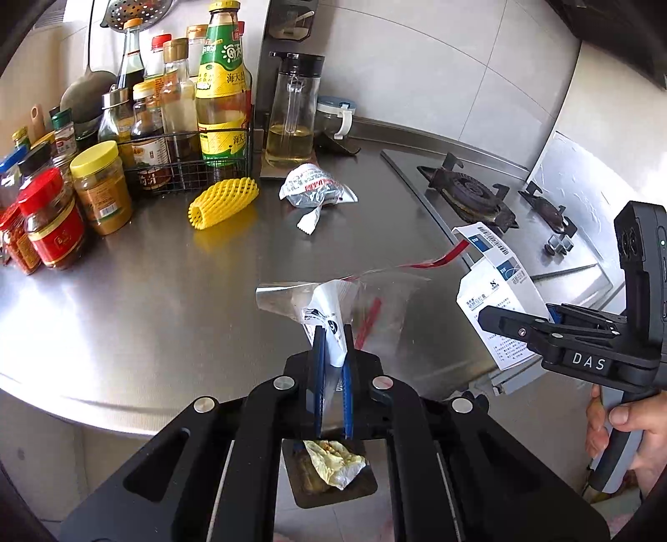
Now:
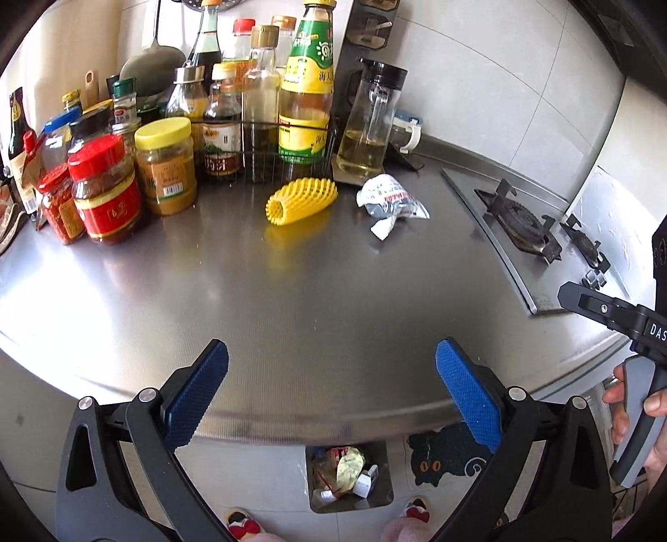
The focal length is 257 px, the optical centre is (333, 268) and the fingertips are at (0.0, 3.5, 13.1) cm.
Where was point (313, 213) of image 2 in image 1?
[234, 212]
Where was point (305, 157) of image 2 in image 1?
[226, 159]
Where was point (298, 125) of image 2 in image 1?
[214, 130]
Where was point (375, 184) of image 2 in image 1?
[296, 174]
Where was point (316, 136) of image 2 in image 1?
[233, 137]
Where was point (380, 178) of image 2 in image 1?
[301, 168]
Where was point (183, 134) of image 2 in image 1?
[111, 157]
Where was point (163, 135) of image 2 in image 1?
[93, 161]
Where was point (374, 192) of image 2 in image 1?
[295, 183]
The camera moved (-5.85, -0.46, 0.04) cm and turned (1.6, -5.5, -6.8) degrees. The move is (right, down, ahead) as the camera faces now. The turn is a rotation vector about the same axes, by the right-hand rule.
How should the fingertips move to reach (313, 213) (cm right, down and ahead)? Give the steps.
Match in image 1: (234, 212)
Lens distortion: too large to triangulate
Estimated depth ≈ 30.3 cm
Right of the camera = (x - centre x) · depth / focal length = (313 - 333) · 30.3 / 257 = -2.4 cm
Down from the camera = (y - centre y) · depth / focal length = (213 - 268) · 30.3 / 257 = -6.5 cm
From the fingertips = (right, down, depth) - fingertips = (-2.4, -6.5, 30.3) - (0.0, 3.5, 13.1) = (-2.4, -10.0, 17.2) cm
Between the fingers? no
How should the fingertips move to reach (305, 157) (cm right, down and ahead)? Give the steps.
Match in image 1: (226, 159)
Lens distortion: too large to triangulate
Estimated depth ≈ 31.5 cm
Right of the camera ≈ -3.8 cm
Down from the camera ≈ -14.6 cm
From the fingertips = (right, down, depth) - fingertips = (-3.8, -14.6, 31.5) - (0.0, 3.5, 13.1) = (-3.8, -18.1, 18.4) cm
Between the fingers? no
